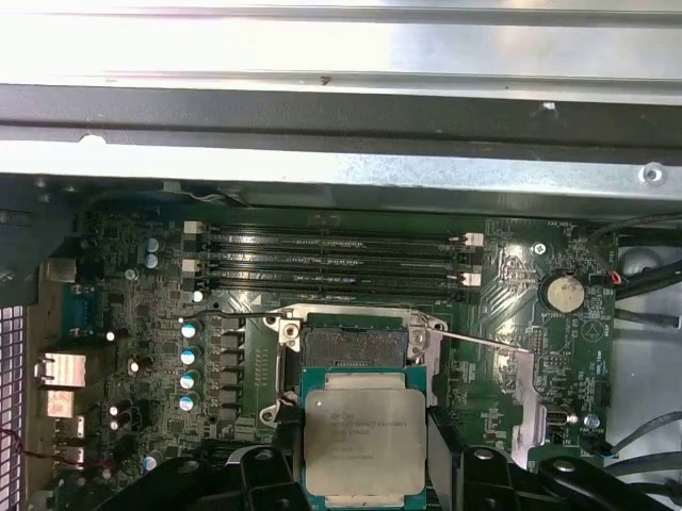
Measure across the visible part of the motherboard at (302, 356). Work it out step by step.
Actual size ≈ 28.6 cm
Endpoints: (86, 357), (609, 355)
Size in pixels = √((609 − 86)² + (357 − 355)²) = 523 px
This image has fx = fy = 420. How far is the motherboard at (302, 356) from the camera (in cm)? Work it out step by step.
Depth = focal length × actual size / size in pixels = 420 × 28.6 / 523 = 23.0 cm
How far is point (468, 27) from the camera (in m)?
0.255
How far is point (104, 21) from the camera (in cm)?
26.1
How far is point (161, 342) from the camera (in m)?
0.245
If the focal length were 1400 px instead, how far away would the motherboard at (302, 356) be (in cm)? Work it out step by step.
Depth = focal length × actual size / size in pixels = 1400 × 28.6 / 523 = 76.6 cm
